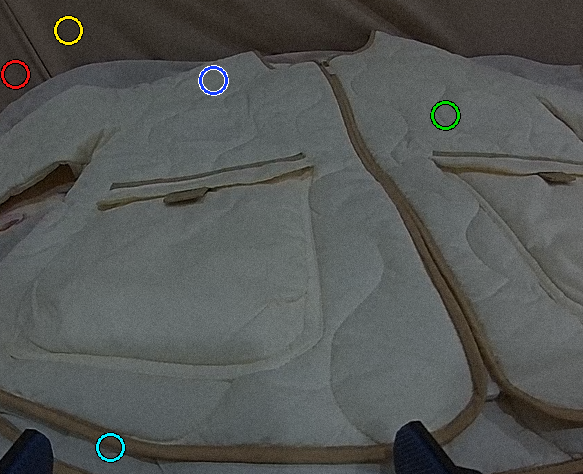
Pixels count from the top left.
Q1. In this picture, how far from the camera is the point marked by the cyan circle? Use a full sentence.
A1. The distance between the lens and the point marked by the cyan circle is 124 mm.

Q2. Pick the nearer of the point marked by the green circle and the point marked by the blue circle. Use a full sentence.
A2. Between the point marked by the blue circle and the point marked by the green circle, the nearer to the camera turns out to be the point marked by the green circle.

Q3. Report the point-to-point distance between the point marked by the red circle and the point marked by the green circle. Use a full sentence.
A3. The estimated distance from the point marked by the green circle to the point marked by the red circle is 652 mm.

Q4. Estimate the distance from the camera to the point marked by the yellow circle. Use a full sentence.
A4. In this image, the depth of the point marked by the yellow circle is roughly 543 mm.

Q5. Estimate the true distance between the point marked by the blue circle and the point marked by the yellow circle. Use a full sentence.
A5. The point marked by the blue circle and the point marked by the yellow circle are 268 mm apart.

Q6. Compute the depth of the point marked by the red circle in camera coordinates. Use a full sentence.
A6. The range from the camera to the point marked by the red circle is 568 mm.

